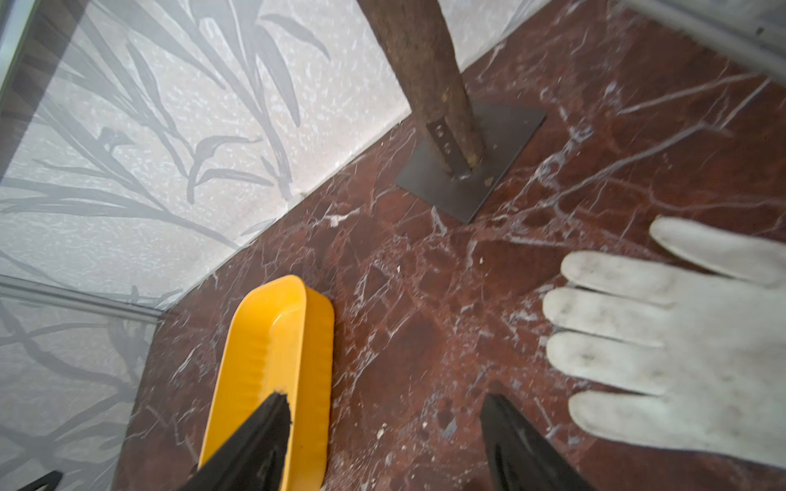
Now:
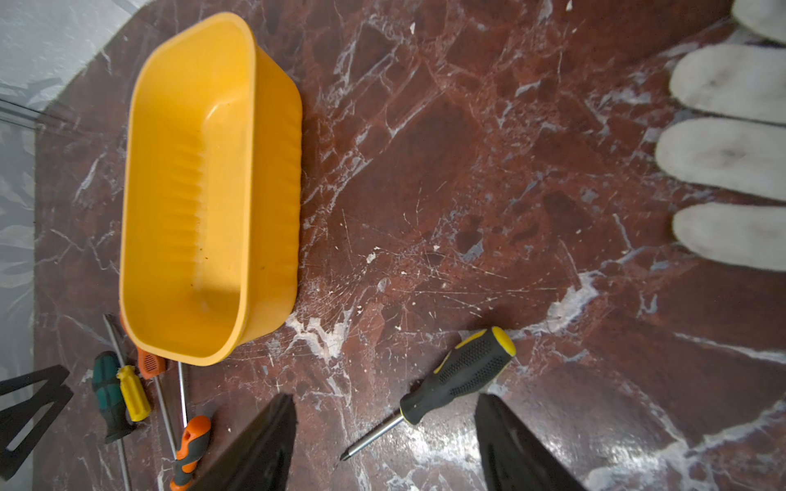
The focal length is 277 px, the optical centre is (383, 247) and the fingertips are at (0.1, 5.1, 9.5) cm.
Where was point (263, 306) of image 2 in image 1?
[299, 482]
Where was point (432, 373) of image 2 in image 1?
out of view
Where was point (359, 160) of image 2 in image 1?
[370, 354]
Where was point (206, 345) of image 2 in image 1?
out of view
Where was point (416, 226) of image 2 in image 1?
[409, 406]
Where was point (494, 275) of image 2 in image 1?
[467, 449]
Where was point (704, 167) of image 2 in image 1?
[575, 365]
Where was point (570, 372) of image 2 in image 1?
out of view
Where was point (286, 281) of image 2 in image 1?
[318, 457]
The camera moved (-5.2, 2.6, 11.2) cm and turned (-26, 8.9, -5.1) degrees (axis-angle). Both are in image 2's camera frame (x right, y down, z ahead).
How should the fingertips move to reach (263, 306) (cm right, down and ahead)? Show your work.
Match in image 1: (299, 482)
Lens distortion: small, but non-square pixels can throw off triangulation
Depth ≈ 19.9 cm
Right of the camera ≈ -8.6 cm
Down from the camera ≈ 3.9 cm
Offset = (right, down, depth) - fingertips = (-8.6, 3.9, 19.9) - (0.1, 5.1, 9.5) = (-8.7, -1.2, 10.4) cm
Between the fingers? no
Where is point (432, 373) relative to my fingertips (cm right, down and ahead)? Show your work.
Match in image 1: out of view, so can't triangulate
Depth ≈ 18.0 cm
Right of the camera ≈ 3.2 cm
Down from the camera ≈ 7.6 cm
Offset = (right, down, depth) - fingertips = (3.2, 7.6, 18.0) - (0.1, 5.1, 9.5) = (3.1, 2.5, 8.5) cm
Between the fingers? no
